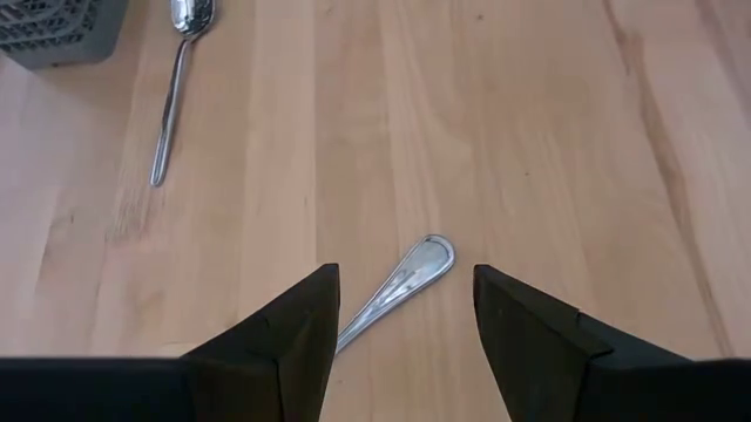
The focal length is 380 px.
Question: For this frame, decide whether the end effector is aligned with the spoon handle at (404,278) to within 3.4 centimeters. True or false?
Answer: false

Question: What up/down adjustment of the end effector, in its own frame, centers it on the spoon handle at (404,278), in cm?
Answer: 5 centimeters down

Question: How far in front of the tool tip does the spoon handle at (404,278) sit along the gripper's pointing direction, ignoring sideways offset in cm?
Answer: 8 centimeters

